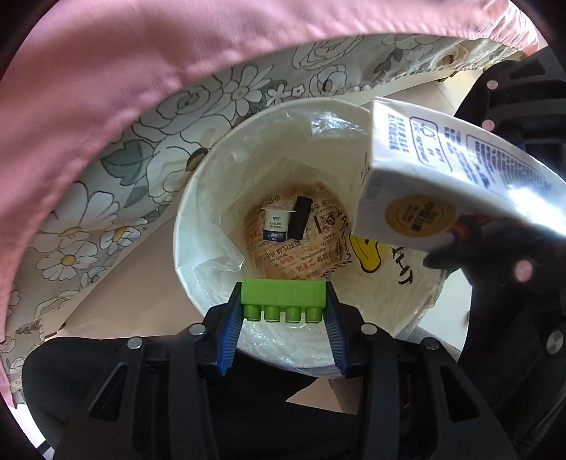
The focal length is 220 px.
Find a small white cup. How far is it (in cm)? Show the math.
Pixel: (276, 224)
Opposite edges: (273, 241), (278, 209)
Size in pixels = √((278 - 273)² + (241 - 209)²) = 32 px
Actual size ≈ 5.9 cm
Distance = focal length · actual size / size in pixels = 220 · 5.9 / 32 = 40.6 cm
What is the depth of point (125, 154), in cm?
9.3
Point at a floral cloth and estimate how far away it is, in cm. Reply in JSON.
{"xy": [142, 170], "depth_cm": 11.1}
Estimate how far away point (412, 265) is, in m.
0.21
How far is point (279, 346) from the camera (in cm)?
17.7
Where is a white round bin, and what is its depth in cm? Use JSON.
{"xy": [198, 198], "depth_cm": 17.6}
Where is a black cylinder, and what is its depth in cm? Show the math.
Pixel: (300, 221)
Opposite edges: (293, 238), (306, 196)
Size in pixels = √((306 - 293)² + (238 - 196)²) = 44 px
Actual size ≈ 8.8 cm
Distance = focal length · actual size / size in pixels = 220 · 8.8 / 44 = 44.0 cm
